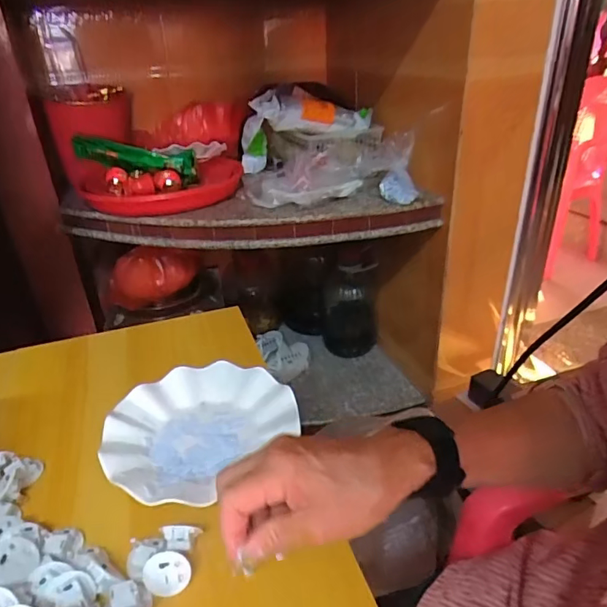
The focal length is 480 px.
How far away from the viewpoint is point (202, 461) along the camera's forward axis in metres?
0.452

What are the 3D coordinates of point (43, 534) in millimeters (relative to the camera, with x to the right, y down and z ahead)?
(-201, 178, 374)

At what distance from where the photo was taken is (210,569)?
1.205ft

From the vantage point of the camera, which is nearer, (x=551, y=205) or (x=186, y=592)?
(x=186, y=592)

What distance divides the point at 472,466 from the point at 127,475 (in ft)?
0.947

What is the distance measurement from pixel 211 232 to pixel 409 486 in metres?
0.764

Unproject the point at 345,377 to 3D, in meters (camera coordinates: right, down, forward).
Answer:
(0.115, 0.203, 1.332)

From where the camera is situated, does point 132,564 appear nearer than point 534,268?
Yes

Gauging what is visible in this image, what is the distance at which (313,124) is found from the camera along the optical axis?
1.053 metres

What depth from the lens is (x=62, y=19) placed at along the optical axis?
1.207 meters

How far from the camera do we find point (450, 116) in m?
1.169

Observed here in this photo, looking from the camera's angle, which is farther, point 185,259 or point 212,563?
point 185,259

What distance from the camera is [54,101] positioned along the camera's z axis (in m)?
1.120

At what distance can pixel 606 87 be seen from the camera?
82.03 inches

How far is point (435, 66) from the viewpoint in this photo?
39.91 inches

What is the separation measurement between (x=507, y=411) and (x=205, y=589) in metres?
0.269

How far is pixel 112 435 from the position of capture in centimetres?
46.4

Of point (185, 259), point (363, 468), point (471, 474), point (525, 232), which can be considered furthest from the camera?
point (185, 259)

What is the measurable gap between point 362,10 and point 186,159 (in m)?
0.469

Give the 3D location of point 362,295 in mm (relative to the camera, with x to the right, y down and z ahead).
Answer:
(162, -23, 1343)

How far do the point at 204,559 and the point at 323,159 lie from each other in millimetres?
768

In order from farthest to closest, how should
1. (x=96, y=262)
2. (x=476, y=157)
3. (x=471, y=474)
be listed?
1. (x=96, y=262)
2. (x=476, y=157)
3. (x=471, y=474)

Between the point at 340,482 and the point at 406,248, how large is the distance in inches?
39.71
